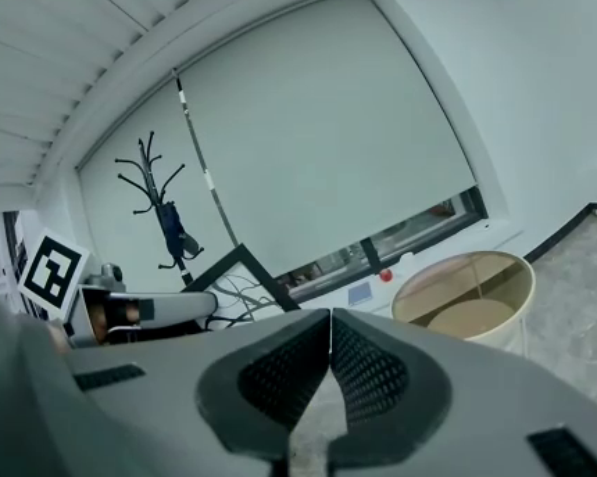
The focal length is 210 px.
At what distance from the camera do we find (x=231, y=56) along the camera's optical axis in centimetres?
127.1

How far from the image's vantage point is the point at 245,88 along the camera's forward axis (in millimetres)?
1291

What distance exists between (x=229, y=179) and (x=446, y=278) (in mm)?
1477

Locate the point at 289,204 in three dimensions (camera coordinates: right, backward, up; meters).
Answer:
(-0.061, -1.358, 0.219)

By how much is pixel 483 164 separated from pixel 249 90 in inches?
66.17

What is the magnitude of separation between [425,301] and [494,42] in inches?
72.61

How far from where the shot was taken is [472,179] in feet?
3.532

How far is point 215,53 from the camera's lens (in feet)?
4.238

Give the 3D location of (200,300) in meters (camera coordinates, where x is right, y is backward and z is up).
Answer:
(-0.098, -0.207, -0.062)

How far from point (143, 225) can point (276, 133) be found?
4.358ft

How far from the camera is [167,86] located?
1.420m

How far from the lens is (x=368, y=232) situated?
1283mm

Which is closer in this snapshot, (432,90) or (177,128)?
(432,90)

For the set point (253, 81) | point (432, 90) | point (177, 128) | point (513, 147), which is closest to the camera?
point (513, 147)

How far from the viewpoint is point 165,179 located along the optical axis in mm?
1529

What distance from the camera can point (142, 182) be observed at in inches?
61.16

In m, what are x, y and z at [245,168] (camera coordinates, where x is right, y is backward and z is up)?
(-0.372, -1.381, 0.466)

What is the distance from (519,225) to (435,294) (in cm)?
76.4

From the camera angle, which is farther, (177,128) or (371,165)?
(177,128)

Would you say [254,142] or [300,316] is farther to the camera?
[254,142]

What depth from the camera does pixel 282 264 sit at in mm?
1435

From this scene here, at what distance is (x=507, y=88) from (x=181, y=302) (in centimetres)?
184.8

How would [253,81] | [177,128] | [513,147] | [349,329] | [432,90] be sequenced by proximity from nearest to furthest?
1. [349,329]
2. [513,147]
3. [432,90]
4. [253,81]
5. [177,128]
